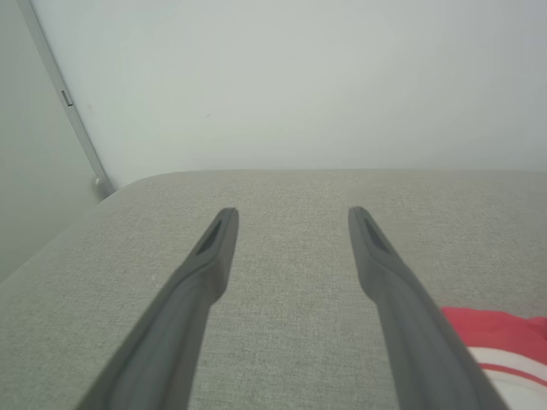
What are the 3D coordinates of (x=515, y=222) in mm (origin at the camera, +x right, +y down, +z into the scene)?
(265, 20, 274)

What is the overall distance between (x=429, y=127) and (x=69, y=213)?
0.90 meters

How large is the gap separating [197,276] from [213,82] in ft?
2.06

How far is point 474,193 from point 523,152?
37.1cm

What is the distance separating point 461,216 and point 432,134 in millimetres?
346

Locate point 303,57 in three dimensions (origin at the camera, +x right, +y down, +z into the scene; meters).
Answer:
(0.062, -0.300, 0.548)

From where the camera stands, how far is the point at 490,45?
0.46m

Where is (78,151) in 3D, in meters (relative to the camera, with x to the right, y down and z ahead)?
(-0.505, -0.139, 0.763)

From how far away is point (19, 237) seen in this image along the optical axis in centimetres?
64.5

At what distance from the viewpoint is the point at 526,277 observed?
21.6 cm

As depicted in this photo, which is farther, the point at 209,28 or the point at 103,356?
the point at 209,28

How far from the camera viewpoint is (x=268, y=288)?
0.827 ft

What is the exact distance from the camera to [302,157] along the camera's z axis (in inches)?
26.42

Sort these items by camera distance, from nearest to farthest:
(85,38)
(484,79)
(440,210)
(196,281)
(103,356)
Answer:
(196,281) → (103,356) → (440,210) → (484,79) → (85,38)

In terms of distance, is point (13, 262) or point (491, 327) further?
point (13, 262)

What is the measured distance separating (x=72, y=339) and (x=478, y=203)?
0.44 m

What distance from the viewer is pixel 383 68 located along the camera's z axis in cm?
52.3

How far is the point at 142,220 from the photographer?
0.38 m

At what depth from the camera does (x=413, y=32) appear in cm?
47.8

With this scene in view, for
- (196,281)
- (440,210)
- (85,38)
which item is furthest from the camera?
(85,38)

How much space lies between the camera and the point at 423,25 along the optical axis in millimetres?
468

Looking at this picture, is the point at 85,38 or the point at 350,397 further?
the point at 85,38

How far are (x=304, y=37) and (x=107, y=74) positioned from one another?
470 millimetres
